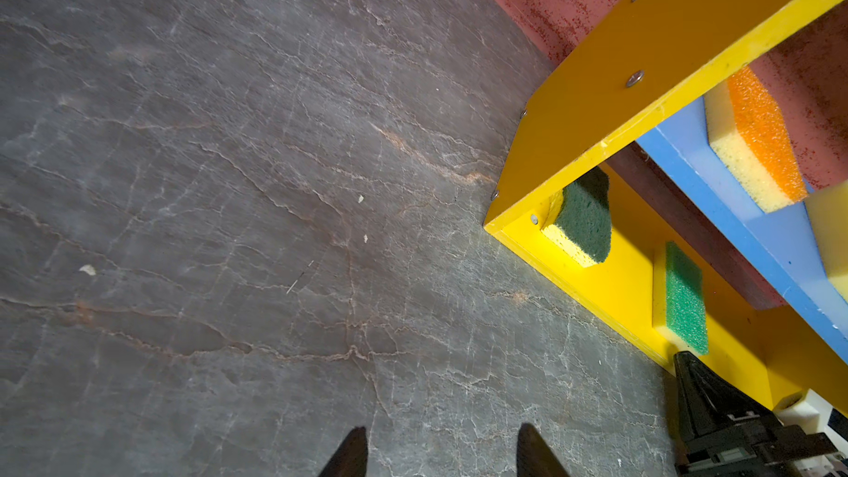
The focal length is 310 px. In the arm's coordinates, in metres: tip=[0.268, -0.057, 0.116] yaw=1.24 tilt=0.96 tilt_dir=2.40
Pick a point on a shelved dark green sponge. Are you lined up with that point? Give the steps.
Shelved dark green sponge: at (577, 226)
Going straight down, the gripper lands at: (345, 424)
Gap right in the image ≈ 0.191 m
Gap up in the image ≈ 0.153 m
Image right, in the arm's axes = (cos(yaw), sin(yaw)) = (cos(1.24), sin(1.24)) = (0.325, 0.946)
Image up, in the arm's axes = (-sin(yaw), cos(yaw)) = (-0.946, 0.325)
Move = gap right × image right + gap up × image up = 0.191 × (0.325, 0.946) + 0.153 × (-0.946, 0.325) = (-0.083, 0.230) m
Goal = tip + move = (0.268, -0.057) + (-0.083, 0.230) = (0.185, 0.173) m
Distance to move = √((-0.083)² + 0.230²) = 0.245 m
Lined up (within 0.02 m)? 0.245 ≥ 0.02, so no
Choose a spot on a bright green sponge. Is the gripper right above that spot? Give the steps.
Bright green sponge: at (679, 306)
Going straight down, the gripper lands at: (345, 424)
Gap right in the image ≈ 0.350 m
Gap up in the image ≈ 0.101 m
Image right, in the arm's axes = (cos(yaw), sin(yaw)) = (cos(1.24), sin(1.24)) = (0.325, 0.946)
Image up, in the arm's axes = (-sin(yaw), cos(yaw)) = (-0.946, 0.325)
Move = gap right × image right + gap up × image up = 0.350 × (0.325, 0.946) + 0.101 × (-0.946, 0.325) = (0.018, 0.364) m
Goal = tip + move = (0.268, -0.057) + (0.018, 0.364) = (0.286, 0.307) m
Distance to move = √(0.018² + 0.364²) = 0.364 m
Lined up (within 0.02 m)? 0.364 ≥ 0.02, so no
